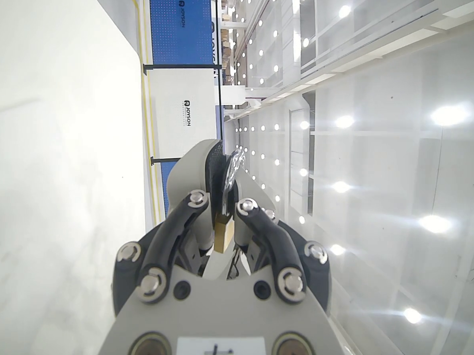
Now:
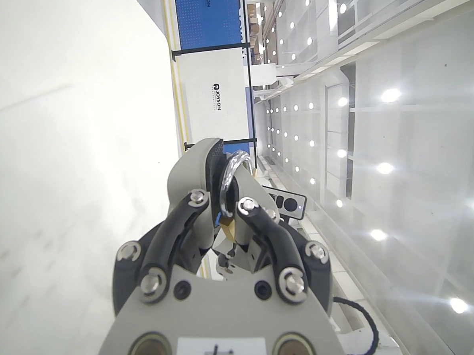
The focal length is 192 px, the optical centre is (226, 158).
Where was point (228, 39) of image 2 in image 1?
[200, 59]
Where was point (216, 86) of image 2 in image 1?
[186, 102]
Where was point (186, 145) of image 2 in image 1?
[153, 160]
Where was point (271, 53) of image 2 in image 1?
[241, 76]
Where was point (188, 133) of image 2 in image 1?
[155, 148]
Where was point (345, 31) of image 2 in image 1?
[307, 62]
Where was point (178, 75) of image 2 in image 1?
[148, 89]
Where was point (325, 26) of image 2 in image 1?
[290, 57]
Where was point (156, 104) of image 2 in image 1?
[124, 119]
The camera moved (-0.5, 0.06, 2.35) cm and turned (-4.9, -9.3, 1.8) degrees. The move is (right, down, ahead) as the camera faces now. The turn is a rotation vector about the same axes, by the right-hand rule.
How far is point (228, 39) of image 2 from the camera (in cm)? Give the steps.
In image 1: (200, 59)
Lens distortion: small
Without the rotation = (200, 59) rotated by (4.9, 9.3, -1.8) degrees = (227, 39)
Disparity in x = 227 - 228 = -1 px, too small to triangulate
Depth ≈ 262.5 cm
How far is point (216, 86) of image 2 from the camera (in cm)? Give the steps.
In image 1: (186, 102)
Lens distortion: small
Without the rotation = (186, 102) rotated by (4.9, 9.3, -1.8) degrees = (215, 86)
Disparity in x = 215 - 216 = -1 px, too small to triangulate
Depth ≈ 283.9 cm
